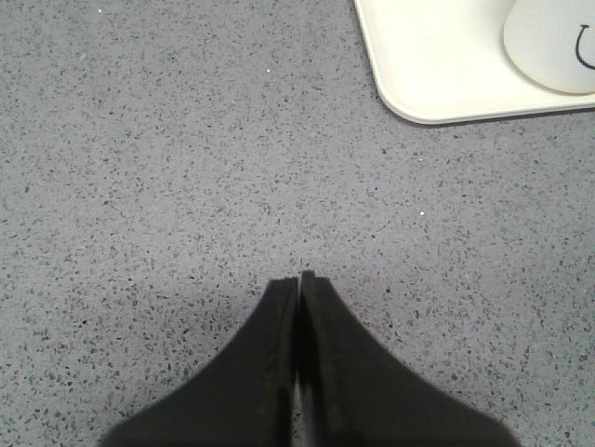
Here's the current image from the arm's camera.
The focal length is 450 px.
(1) I'm wondering how far the spot at (109, 29) is from the spot at (526, 19).
A) 289mm B) 624mm
Solution: A
(2) I'm wondering how far the spot at (198, 30) is from the spot at (533, 296).
A) 181mm B) 279mm
Solution: B
(3) I'm wondering how far the spot at (192, 299) is from the spot at (568, 304).
A) 208mm B) 420mm
Solution: A
